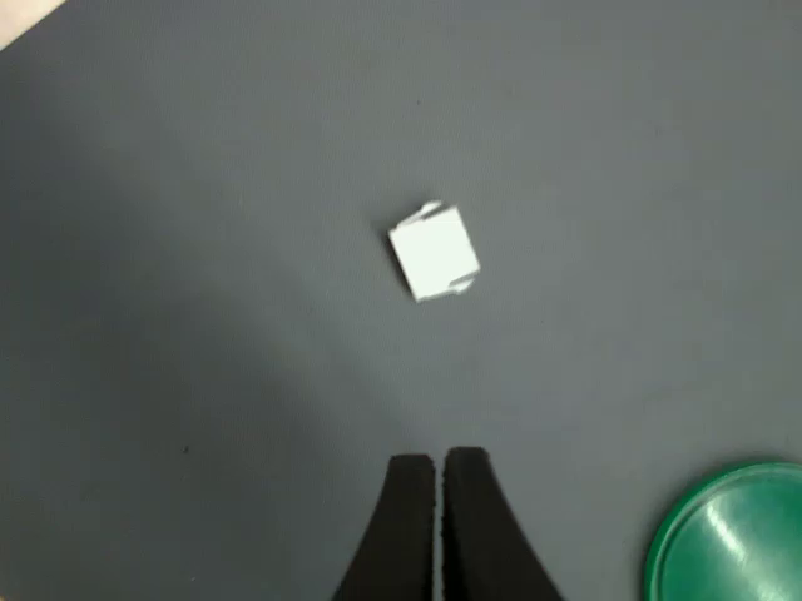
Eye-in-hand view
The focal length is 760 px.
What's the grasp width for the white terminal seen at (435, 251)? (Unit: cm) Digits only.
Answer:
2.6
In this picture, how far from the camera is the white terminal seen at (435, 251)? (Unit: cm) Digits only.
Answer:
24.7
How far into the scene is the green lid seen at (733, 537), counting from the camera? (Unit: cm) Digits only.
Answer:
27.7
